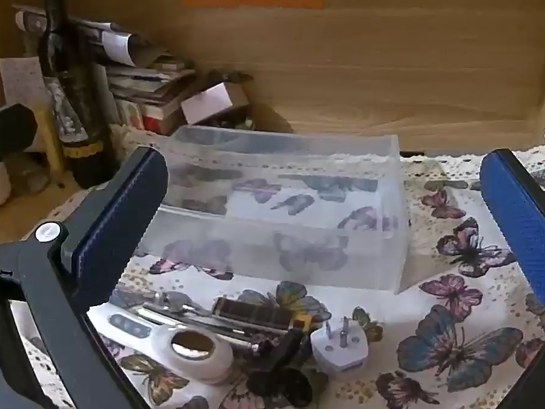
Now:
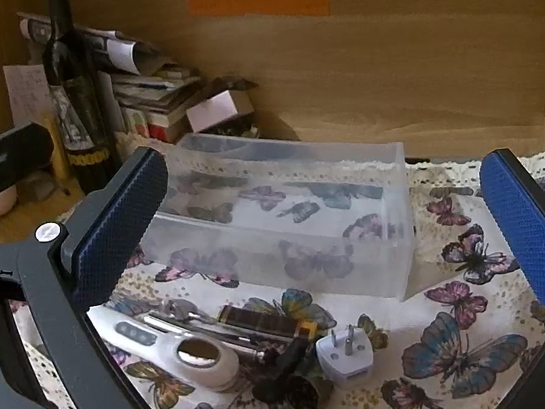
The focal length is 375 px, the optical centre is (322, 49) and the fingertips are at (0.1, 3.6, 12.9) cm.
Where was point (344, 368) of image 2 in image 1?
[338, 360]
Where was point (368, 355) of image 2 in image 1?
[362, 347]
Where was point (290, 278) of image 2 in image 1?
[285, 270]
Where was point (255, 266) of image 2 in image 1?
[249, 258]
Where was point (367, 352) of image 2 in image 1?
[361, 345]
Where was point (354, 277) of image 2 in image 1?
[348, 269]
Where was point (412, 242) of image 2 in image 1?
[407, 234]
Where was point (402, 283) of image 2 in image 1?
[396, 275]
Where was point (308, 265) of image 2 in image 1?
[302, 257]
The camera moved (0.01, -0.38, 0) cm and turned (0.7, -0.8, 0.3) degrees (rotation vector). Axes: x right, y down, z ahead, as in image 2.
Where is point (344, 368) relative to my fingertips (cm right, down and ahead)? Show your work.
Match in image 1: (338, 360)
Lens distortion: too large to triangulate
Estimated depth ≈ 18.1 cm
Right of the camera ≈ 1.4 cm
Down from the camera ≈ 21.0 cm
Offset = (right, down, depth) − fingertips = (1.4, 21.0, 18.1) − (0.1, 3.6, 12.9) = (1.3, 17.4, 5.2) cm
Between the fingers? no
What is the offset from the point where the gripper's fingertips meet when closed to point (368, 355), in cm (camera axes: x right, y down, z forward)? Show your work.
Match in image 1: (362, 347)
Lens distortion: too large to triangulate
Estimated depth ≈ 19.0 cm
Right of the camera ≈ 3.1 cm
Down from the camera ≈ 20.7 cm
Offset = (right, down, depth) − fingertips = (3.1, 20.7, 19.0) − (0.1, 3.6, 12.9) = (3.0, 17.1, 6.1) cm
Between the fingers? no
